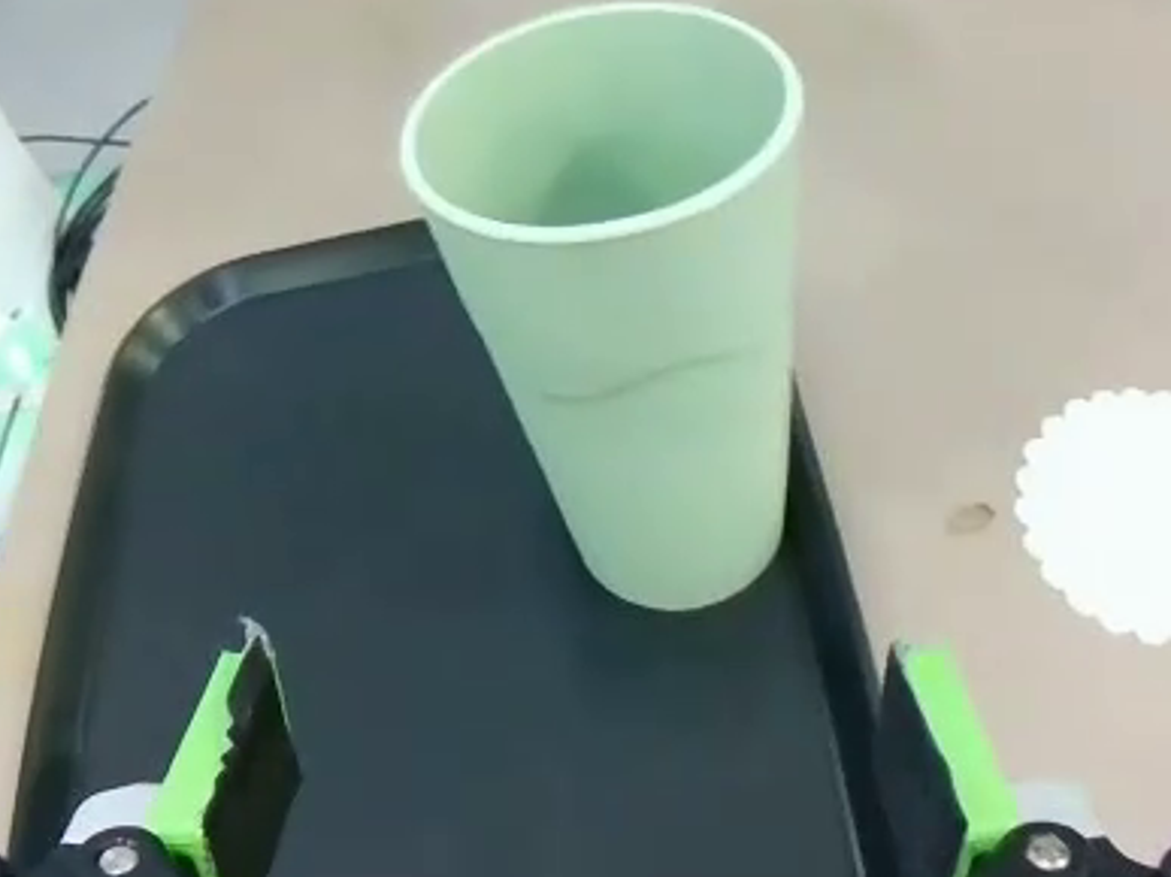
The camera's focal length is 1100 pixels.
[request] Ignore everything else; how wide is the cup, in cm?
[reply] Roughly 7 cm.
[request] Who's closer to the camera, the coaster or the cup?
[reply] The cup.
